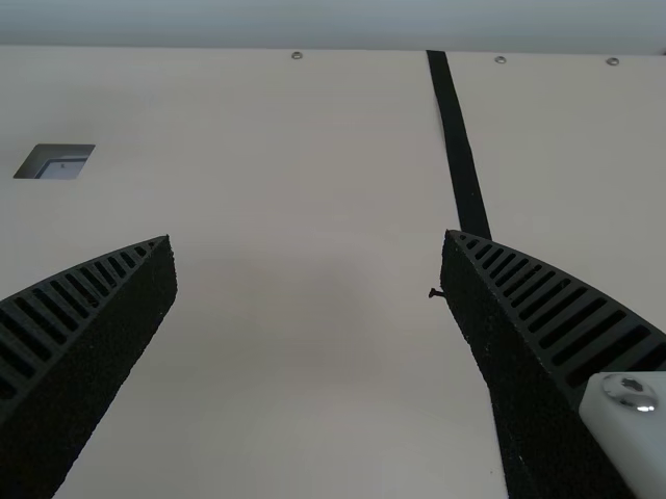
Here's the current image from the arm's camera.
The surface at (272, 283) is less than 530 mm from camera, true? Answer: Yep.
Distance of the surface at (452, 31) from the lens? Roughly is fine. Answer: About 545 mm.
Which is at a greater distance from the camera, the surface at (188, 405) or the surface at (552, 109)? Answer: The surface at (552, 109).
